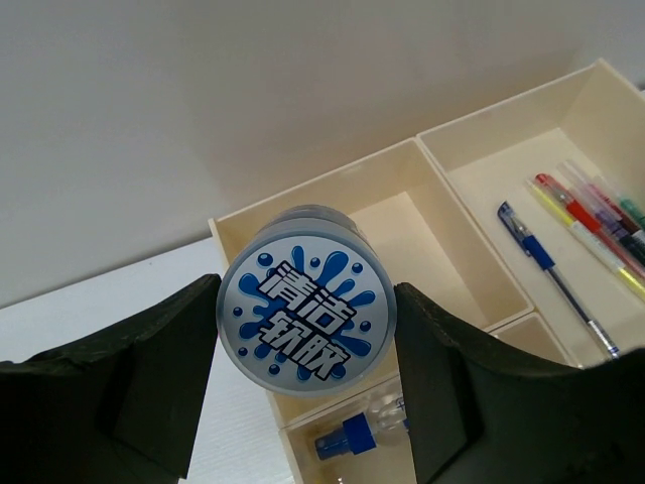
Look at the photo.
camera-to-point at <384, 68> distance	26 centimeters
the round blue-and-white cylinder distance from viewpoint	13 centimeters
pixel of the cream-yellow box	<323, 179>
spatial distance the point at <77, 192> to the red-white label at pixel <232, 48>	not found
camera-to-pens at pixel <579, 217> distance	32 centimeters
